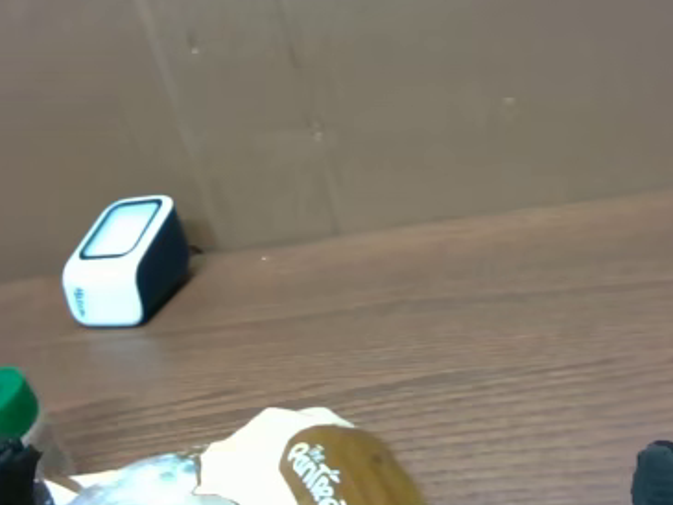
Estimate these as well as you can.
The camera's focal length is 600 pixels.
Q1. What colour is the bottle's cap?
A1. Green

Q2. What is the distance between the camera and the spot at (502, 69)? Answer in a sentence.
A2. From where the picture was taken, the spot at (502, 69) is about 21.5 inches away.

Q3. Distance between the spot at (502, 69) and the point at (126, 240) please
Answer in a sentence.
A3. The Euclidean distance from the spot at (502, 69) to the point at (126, 240) measures 15.5 inches.

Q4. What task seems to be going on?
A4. Possibly picking up items from a table

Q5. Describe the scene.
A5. A brown wood-grain surface meets a plain brownish wall, with a small white and dark blue boxy device near the wall on the left. At the bottom edge are a partly visible clear container with a green top, some crumpled white and bluish material, and a rounded brown item with white lettering. Dark parts, probably the gripper's fingers, show at the lower left and right edges.

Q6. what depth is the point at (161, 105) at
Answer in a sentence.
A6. Seen from the camera, the point at (161, 105) lies at a depth of 25.0 inches.

